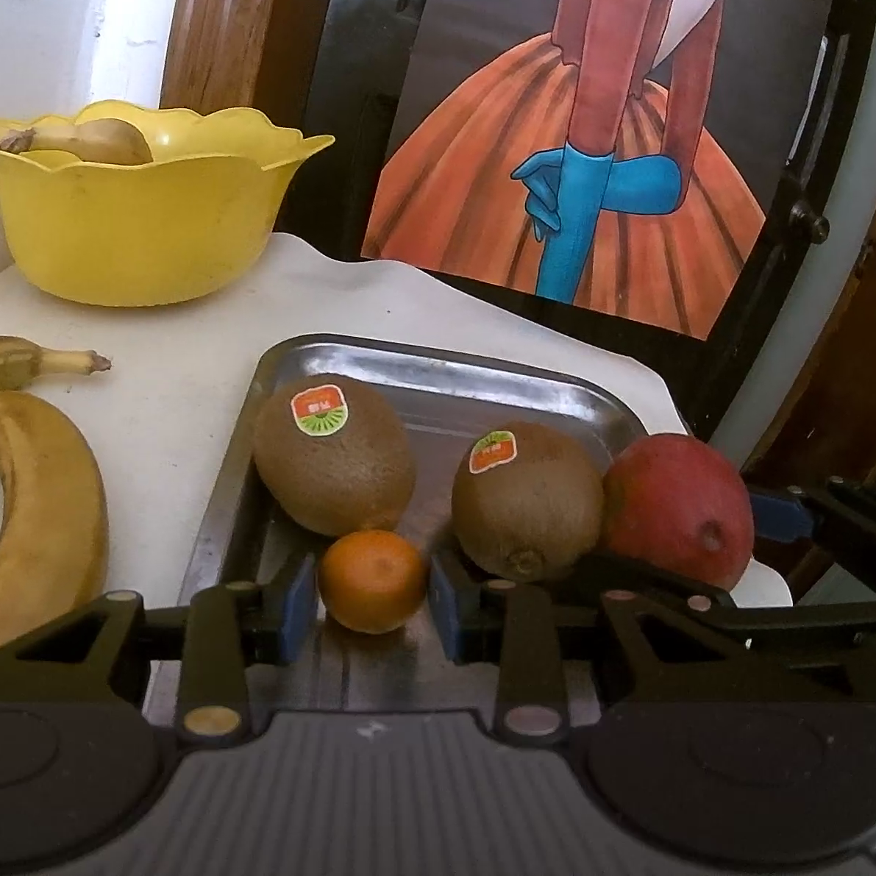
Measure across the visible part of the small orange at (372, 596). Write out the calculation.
Real span ≈ 3.3 cm
Opposite edges: (372, 529), (372, 635)
Apparent span = 635 - 529 = 106 px
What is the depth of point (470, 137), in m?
0.575
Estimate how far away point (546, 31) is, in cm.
48.8
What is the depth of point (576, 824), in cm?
4.2
